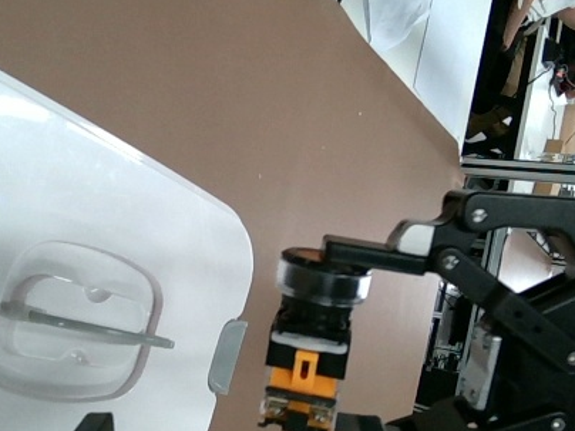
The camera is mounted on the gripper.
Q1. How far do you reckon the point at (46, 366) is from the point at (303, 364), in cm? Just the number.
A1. 19.7

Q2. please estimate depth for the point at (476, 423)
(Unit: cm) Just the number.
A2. 22.5

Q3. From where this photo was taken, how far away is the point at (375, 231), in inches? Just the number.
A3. 40.9

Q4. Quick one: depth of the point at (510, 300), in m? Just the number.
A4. 0.215

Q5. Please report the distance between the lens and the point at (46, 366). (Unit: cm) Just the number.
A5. 32.4

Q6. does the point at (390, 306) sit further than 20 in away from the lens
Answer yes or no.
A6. Yes.

